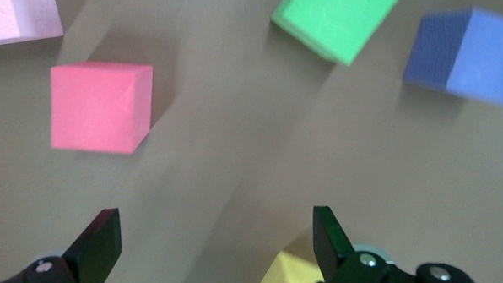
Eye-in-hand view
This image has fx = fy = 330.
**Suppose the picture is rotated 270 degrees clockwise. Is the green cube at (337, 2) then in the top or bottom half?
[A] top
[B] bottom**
[A] top

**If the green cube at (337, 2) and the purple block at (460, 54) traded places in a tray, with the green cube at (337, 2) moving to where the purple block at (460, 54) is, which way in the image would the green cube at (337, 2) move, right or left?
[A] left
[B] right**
[B] right

